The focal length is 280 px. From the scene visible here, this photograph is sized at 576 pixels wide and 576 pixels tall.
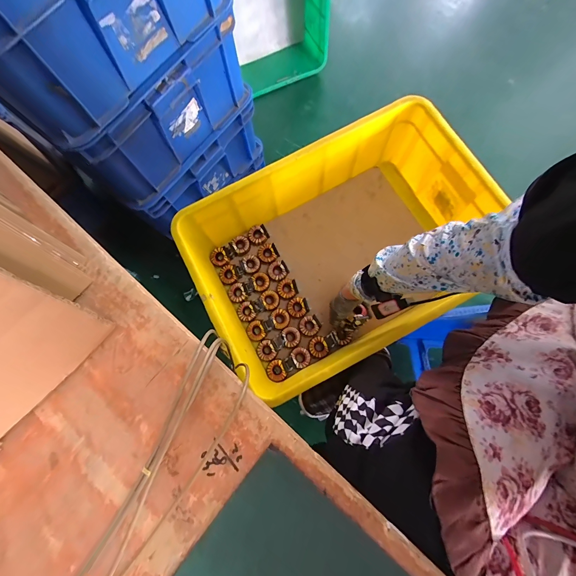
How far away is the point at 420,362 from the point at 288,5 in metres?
1.351

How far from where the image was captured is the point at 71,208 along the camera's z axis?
0.847 metres

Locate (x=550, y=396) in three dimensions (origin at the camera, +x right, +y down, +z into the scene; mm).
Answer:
(261, 108, 277)

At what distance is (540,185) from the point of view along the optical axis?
23.6 cm

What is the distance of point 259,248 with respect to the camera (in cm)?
71.4

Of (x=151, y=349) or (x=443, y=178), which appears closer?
(x=151, y=349)

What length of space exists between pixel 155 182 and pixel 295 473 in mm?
627

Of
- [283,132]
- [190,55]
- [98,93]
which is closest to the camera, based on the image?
[98,93]

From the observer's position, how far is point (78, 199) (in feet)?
2.840

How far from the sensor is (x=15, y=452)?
228 millimetres

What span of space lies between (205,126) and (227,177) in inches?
7.37

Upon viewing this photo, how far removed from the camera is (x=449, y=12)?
1.187 m

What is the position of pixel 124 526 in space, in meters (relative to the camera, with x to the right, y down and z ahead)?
(-0.125, 0.182, 0.213)

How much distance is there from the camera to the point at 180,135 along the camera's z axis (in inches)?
23.25

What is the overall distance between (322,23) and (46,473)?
1.379 meters

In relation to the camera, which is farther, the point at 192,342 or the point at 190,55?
the point at 190,55

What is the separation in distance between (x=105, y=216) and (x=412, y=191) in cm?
95.1

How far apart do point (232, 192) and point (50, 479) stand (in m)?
0.501

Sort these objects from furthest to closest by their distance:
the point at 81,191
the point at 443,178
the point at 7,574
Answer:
the point at 81,191
the point at 443,178
the point at 7,574

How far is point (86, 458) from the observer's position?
226mm

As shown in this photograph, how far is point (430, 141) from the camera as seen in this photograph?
1.982 feet

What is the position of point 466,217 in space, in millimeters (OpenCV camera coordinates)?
(388, -153, 607)
